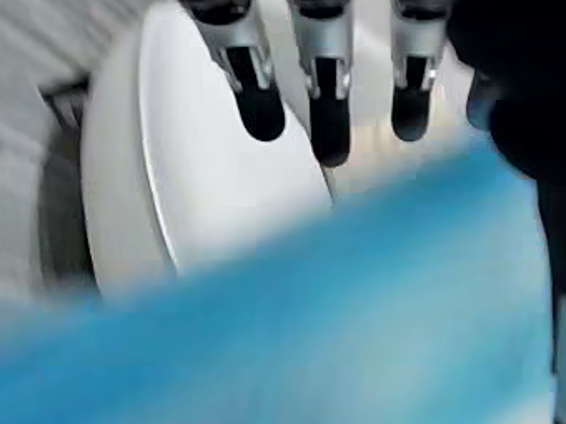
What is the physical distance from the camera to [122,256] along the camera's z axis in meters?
0.69

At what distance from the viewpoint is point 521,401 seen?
152 millimetres

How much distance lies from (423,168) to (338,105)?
0.03 metres

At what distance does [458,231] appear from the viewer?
14.0 centimetres

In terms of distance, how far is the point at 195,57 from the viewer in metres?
0.85

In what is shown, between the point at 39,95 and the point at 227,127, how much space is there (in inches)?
17.90

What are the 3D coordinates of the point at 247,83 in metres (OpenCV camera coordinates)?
(-0.009, -0.037, 0.154)

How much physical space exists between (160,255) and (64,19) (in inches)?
32.70

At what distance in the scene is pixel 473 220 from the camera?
13.8 centimetres

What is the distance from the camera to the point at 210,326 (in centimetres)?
15.7

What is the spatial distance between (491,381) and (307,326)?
63mm

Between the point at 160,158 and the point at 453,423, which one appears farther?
the point at 160,158

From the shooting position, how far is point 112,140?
2.494ft

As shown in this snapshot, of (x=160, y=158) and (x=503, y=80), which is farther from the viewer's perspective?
(x=160, y=158)

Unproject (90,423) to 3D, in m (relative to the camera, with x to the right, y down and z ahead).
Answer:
(-0.059, 0.067, 0.169)

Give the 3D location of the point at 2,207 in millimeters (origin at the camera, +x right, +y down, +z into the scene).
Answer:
(-429, -5, 890)

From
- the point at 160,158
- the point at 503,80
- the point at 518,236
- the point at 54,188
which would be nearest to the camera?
the point at 503,80

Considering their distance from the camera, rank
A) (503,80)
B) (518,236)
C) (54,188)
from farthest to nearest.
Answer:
(54,188), (518,236), (503,80)

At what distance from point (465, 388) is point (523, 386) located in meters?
0.02

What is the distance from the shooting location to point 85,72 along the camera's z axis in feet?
4.04

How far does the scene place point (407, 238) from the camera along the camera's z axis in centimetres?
14.1

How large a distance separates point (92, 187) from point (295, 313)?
65.7cm
